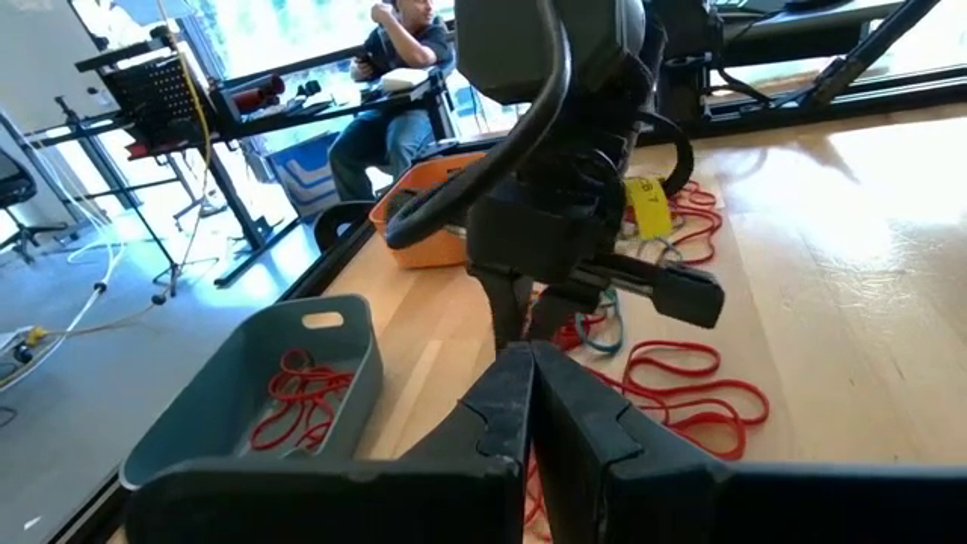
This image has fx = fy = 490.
[request] Which is it in the photo: is the slate blue basket at 213,414 to the left or to the right of the orange basket at 441,250?
[reply] Left
[request] which way does the slate blue basket at 213,414 move in the image to get to the orange basket at 441,250, up or down?
[reply] Up
